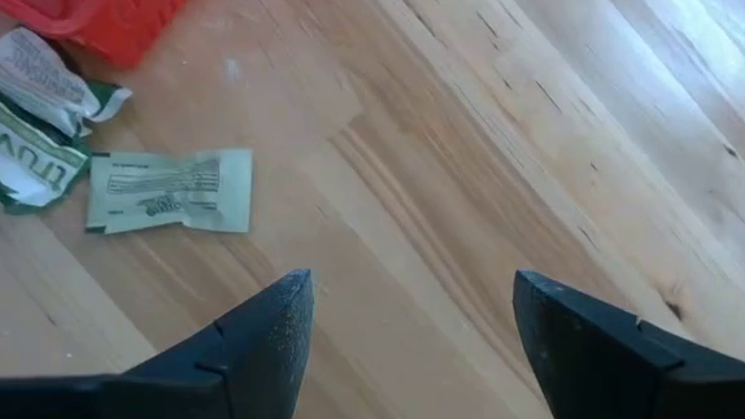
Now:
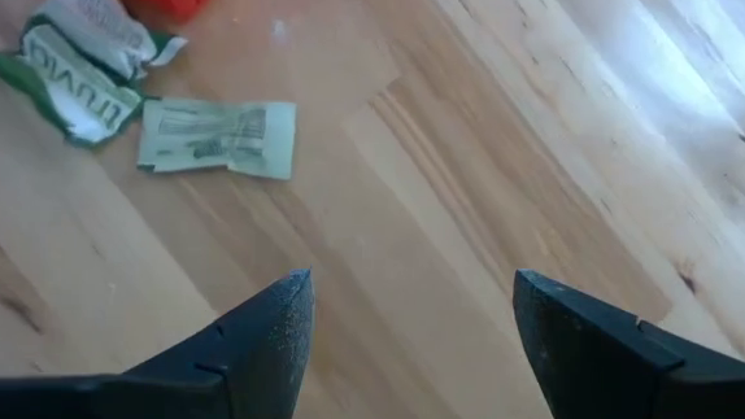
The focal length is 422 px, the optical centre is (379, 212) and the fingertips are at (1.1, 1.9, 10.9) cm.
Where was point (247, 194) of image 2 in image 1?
[205, 251]
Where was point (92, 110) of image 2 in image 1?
[36, 173]
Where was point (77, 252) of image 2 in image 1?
[29, 323]
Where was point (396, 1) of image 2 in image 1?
[355, 29]
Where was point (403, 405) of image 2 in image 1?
out of view
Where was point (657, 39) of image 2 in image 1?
[636, 50]
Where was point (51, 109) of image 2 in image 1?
out of view
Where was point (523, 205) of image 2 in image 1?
[498, 240]
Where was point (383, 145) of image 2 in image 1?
[347, 187]
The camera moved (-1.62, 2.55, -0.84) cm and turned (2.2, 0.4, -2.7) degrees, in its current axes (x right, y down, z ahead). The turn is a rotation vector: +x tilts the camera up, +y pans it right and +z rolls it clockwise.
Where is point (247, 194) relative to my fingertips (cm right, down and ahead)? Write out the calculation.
Match in image 1: (205, 251)
Lens distortion: small
Without the rotation = (205, 251) rotated by (-2.2, -0.4, 2.7) degrees = (199, 259)
Shift in y = 259 - 194 = 65 px
Pixels from centre = 259 - 212 = 47 px
Depth = (focal length * move down - pixels from centre * move ahead) / shift = (422 * 2.55 - 47 * (-0.84)) / 65 = (1076.1 - (-39.48)) / 65 = 1115.58 / 65 = 17.2 cm
Right of the camera = (x - centre x) * depth / focal length = (247 - 379) * 17.2 / 422 = -5.4 cm
Down from the camera = (y - centre y) * depth / focal length = (194 - 212) * 17.2 / 422 = -0.7 cm
Offset = (right, down, depth) - fingertips = (-5.4, -0.7, 17.2) - (1.1, 1.9, 10.9) = (-6.5, -2.6, 6.3) cm
If I closed now, would that point be between the fingertips? no
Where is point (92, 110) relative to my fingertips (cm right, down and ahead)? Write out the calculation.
Match in image 1: (36, 173)
Lens distortion: small
Without the rotation = (36, 173) rotated by (-2.2, -0.4, 2.7) degrees = (34, 173)
Shift in y = 173 - 110 = 63 px
Pixels from centre = 173 - 212 = -39 px
Depth = (focal length * move down - pixels from centre * move ahead) / shift = (422 * 2.55 - (-39) * (-0.84)) / 63 = (1076.1 - 32.76) / 63 = 1043.34 / 63 = 16.6 cm
Right of the camera ≈ -11.4 cm
Down from the camera ≈ -4.1 cm
Offset = (right, down, depth) - fingertips = (-11.4, -4.1, 16.6) - (1.1, 1.9, 10.9) = (-12.5, -6.0, 5.7) cm
If I closed now, would that point be between the fingertips? no
